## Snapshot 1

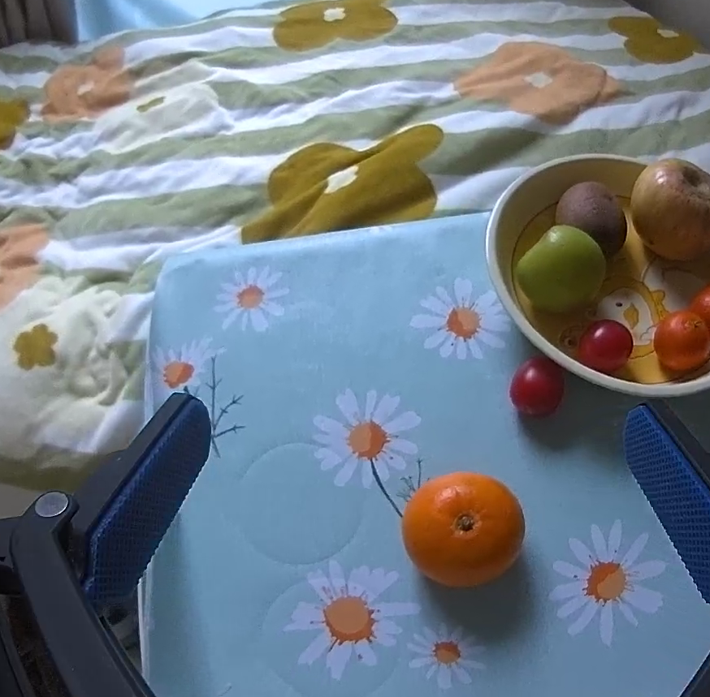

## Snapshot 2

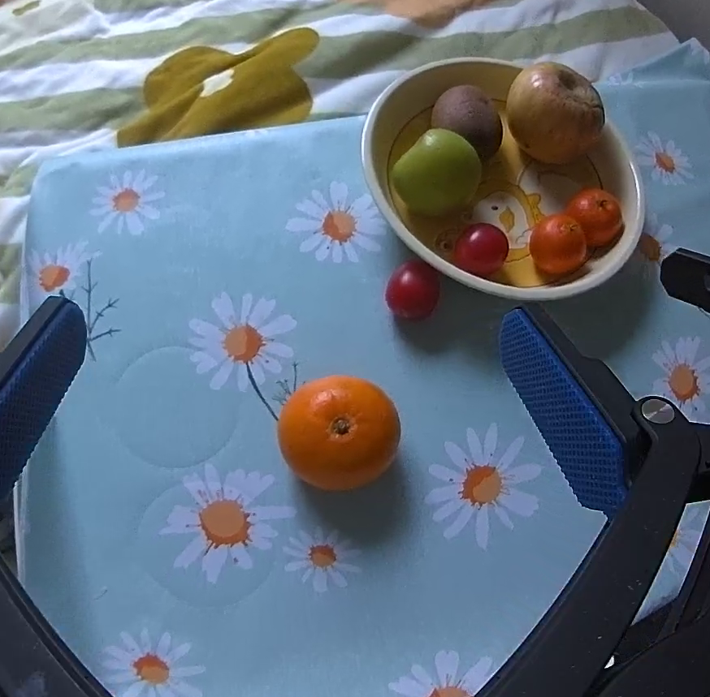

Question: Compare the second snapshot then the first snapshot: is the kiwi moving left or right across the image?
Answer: right

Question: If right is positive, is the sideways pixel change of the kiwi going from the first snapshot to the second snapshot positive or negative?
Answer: negative

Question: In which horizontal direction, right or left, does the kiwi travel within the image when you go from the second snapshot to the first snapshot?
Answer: right

